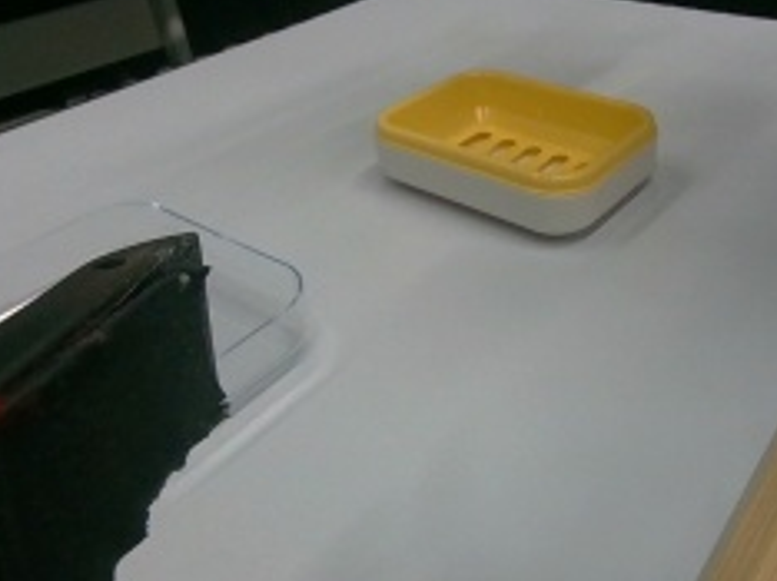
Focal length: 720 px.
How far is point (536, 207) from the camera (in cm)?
32.1
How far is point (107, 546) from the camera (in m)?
0.069
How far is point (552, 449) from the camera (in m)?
0.235
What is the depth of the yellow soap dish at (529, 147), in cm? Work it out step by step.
Real span ≈ 13.9 cm
Opposite edges: (379, 116), (643, 182)
Span in the image = √((643 - 379)² + (182 - 116)²) = 272 px
Distance = focal length × real span / span in the image = 720 × 13.9 / 272 = 36.8 cm
